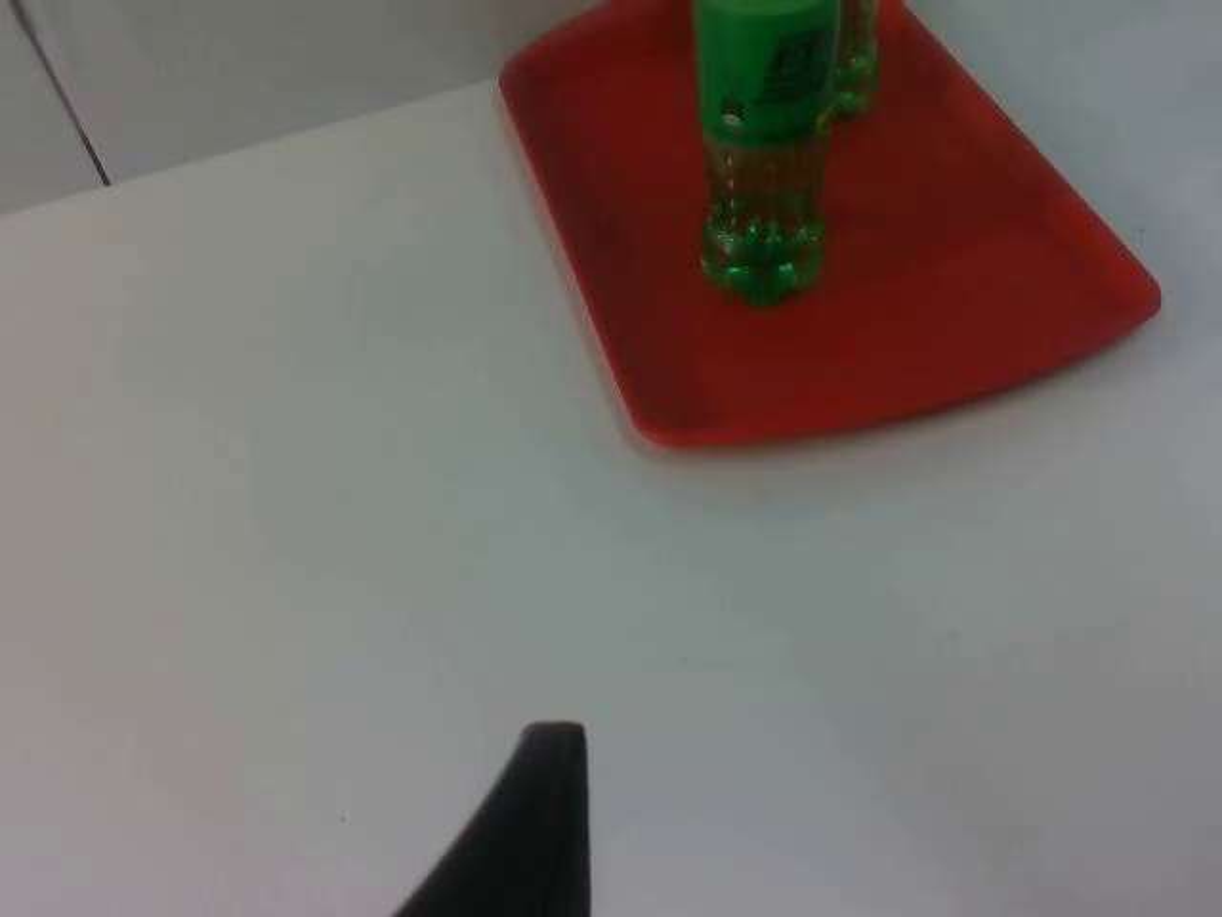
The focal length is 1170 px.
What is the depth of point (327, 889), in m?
0.418
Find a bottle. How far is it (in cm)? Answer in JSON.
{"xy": [766, 52], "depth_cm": 47.5}
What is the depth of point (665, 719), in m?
0.448
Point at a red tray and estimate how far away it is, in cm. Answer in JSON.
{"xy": [974, 277], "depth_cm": 58.3}
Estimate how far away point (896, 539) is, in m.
0.491
